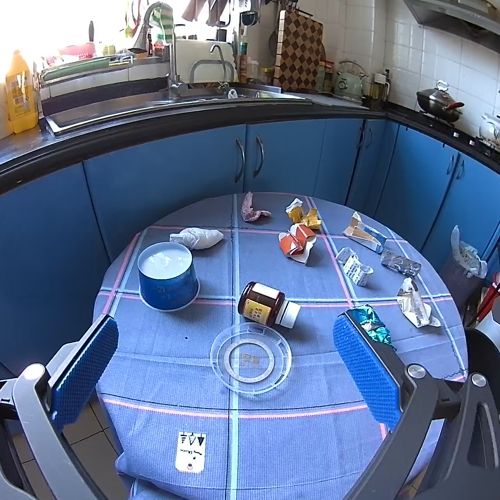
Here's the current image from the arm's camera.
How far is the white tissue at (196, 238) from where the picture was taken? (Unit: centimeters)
40.1 centimeters

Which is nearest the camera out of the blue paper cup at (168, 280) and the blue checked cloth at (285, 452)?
The blue checked cloth

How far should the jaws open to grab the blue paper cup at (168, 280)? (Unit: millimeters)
70 millimeters

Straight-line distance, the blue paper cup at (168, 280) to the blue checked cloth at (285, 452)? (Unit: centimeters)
23.0 centimeters

